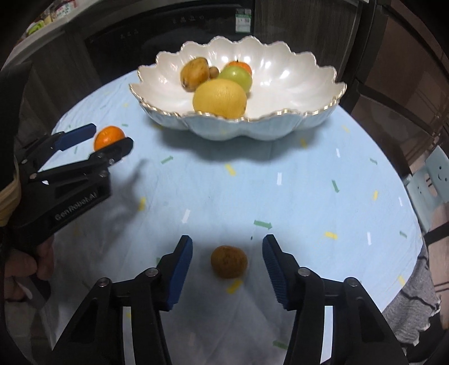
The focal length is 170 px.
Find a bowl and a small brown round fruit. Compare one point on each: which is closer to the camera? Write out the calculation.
Bowl: pixel (293, 94), depth ~ 22.2 cm
Small brown round fruit: pixel (228, 260), depth ~ 11.5 cm
Depths: 11.5 < 22.2
Closer: small brown round fruit
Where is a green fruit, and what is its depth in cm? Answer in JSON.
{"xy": [236, 74], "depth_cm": 18.4}
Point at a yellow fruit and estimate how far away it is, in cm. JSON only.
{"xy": [219, 97], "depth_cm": 15.2}
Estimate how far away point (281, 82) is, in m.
0.241
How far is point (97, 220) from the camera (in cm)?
14.9
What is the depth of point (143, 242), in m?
0.140
